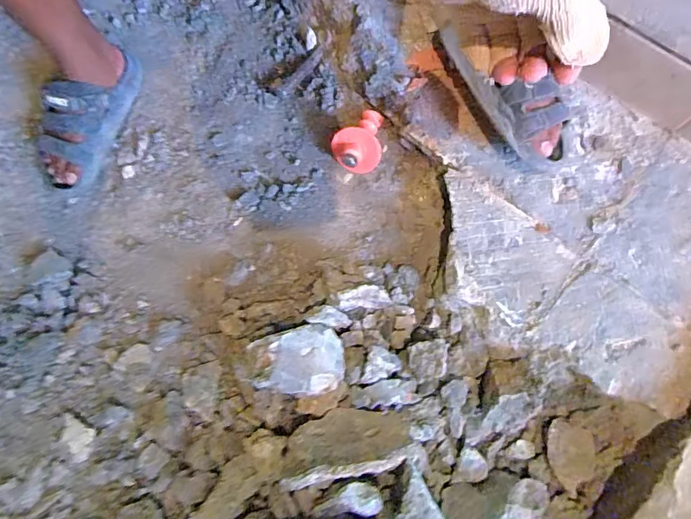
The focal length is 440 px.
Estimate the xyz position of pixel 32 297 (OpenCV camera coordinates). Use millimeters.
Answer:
(-478, 58, 680)

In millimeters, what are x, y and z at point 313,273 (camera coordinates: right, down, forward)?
(-48, 21, 661)

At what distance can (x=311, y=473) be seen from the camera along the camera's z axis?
495 mm

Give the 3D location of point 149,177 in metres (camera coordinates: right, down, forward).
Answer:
(-0.325, -0.135, 0.737)

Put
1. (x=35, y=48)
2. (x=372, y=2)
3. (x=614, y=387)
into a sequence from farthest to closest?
(x=35, y=48) → (x=372, y=2) → (x=614, y=387)

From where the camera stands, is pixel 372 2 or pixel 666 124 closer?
pixel 666 124

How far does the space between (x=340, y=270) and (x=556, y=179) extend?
33.6 centimetres

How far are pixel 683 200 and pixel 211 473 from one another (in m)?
0.749

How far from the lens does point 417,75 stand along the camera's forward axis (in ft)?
2.208

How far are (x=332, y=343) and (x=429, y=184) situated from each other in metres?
0.294

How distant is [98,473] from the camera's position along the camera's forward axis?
61.0 cm

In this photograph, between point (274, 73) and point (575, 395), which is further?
point (274, 73)

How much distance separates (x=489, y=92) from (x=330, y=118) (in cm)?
25.9

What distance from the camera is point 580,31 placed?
10.82 inches

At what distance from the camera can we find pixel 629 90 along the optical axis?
0.626 m

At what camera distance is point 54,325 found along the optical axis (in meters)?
0.663

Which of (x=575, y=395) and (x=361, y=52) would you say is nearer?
(x=575, y=395)

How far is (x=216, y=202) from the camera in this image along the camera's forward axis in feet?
2.366

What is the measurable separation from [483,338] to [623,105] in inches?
15.81

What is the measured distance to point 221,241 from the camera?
70.6cm

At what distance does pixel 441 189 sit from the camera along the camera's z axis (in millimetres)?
697

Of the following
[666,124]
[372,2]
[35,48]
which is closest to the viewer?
[666,124]

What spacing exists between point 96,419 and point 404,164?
1.964 feet
